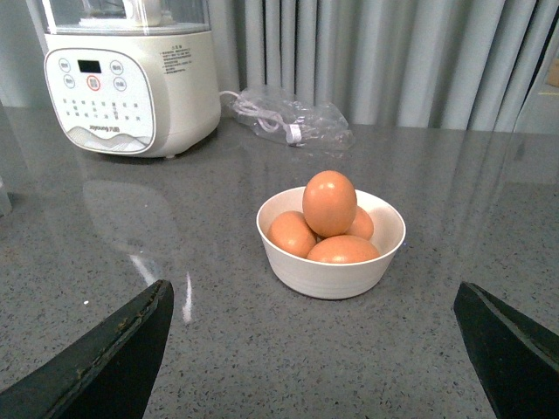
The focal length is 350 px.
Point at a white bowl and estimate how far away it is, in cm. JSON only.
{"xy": [319, 279], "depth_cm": 24.3}
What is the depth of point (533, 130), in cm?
62.8
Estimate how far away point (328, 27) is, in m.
0.58
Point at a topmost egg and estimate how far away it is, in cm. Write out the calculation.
Location: (328, 195)
Endpoints: (329, 170), (329, 236)
Apparent span = 236 − 170 = 66 px
Real span ≈ 5.0 cm
Distance from the camera = focal length × real span / apparent span = 350 × 5.0 / 66 = 26.5 cm
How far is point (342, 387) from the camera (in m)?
0.20
